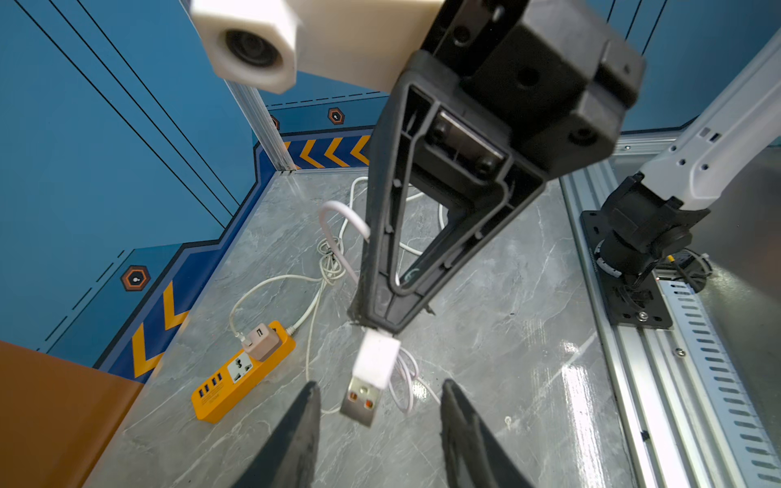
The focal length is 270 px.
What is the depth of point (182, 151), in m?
0.564
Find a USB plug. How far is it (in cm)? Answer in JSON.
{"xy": [374, 359], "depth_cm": 9.8}
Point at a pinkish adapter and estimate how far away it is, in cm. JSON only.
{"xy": [259, 340], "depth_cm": 40.2}
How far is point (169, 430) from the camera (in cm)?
42.6
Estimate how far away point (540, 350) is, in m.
0.388
